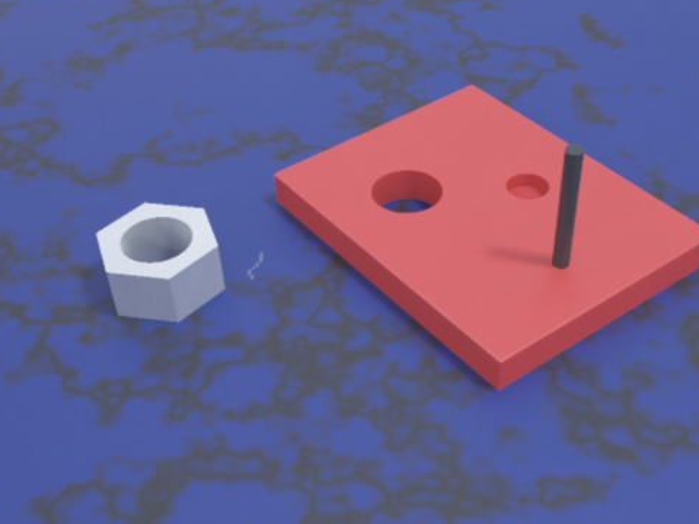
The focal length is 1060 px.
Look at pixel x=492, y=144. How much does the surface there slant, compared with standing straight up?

Approximately 90 degrees.

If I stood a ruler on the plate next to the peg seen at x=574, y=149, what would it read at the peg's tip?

Approximately 3.1 centimeters.

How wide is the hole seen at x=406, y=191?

Approximately 1.8 centimeters.

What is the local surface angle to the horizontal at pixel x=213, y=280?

Approximately 90 degrees.

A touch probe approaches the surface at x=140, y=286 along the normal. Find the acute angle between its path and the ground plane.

Approximately 0 degrees.

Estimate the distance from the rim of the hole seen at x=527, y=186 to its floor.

Approximately 0.4 centimeters.

